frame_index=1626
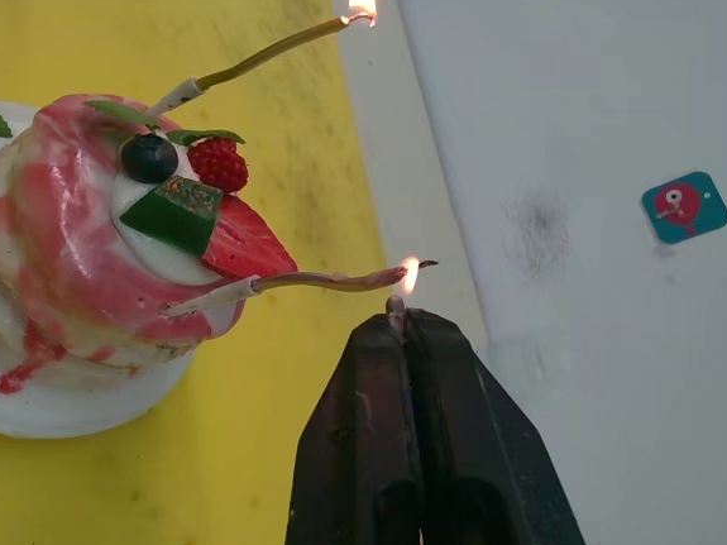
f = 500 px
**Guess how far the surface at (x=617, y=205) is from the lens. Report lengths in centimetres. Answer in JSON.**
{"value_cm": 56.1}

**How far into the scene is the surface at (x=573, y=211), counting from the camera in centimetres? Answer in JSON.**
{"value_cm": 58.3}

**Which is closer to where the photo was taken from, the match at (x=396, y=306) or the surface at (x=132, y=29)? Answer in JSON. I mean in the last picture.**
{"value": "match at (x=396, y=306)"}

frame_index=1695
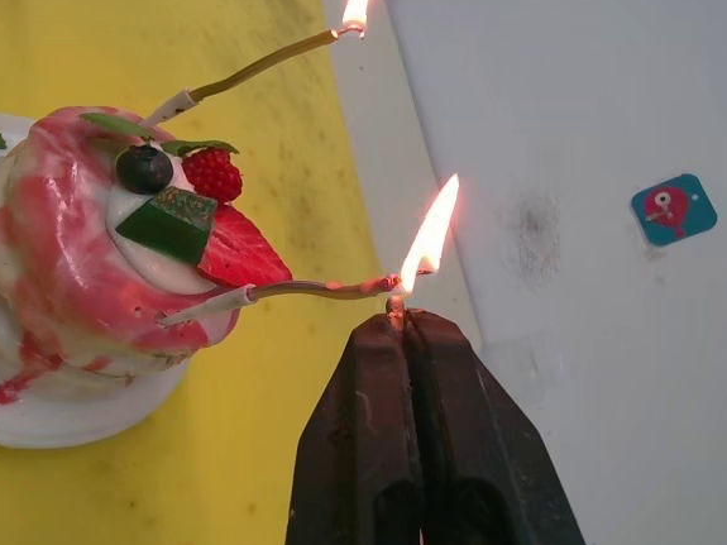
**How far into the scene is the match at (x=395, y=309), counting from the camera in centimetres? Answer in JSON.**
{"value_cm": 10.0}

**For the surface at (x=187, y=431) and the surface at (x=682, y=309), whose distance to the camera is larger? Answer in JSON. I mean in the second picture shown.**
{"value": "surface at (x=682, y=309)"}

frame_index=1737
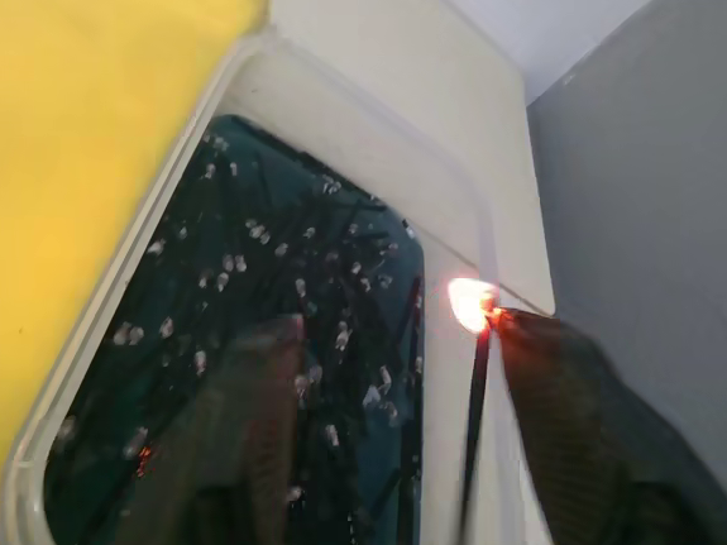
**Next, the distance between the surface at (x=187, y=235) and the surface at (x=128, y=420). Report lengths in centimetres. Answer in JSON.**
{"value_cm": 6.9}

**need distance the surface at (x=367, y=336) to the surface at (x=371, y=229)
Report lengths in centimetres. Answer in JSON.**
{"value_cm": 6.1}

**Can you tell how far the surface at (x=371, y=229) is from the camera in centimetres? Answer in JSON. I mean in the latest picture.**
{"value_cm": 25.1}

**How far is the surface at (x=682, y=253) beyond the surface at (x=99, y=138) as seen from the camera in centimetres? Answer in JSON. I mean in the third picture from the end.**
{"value_cm": 39.1}

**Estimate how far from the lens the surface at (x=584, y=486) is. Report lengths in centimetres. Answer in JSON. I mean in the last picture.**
{"value_cm": 6.8}

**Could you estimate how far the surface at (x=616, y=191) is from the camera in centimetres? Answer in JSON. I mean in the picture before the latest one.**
{"value_cm": 56.6}

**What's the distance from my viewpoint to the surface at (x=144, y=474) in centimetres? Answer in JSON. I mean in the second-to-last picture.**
{"value_cm": 18.9}

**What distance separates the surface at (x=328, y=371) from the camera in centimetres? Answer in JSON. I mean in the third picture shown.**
{"value_cm": 19.4}

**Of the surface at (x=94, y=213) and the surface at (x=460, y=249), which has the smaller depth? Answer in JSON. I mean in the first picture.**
{"value": "surface at (x=94, y=213)"}

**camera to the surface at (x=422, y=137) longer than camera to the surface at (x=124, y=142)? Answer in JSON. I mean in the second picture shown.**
{"value": true}

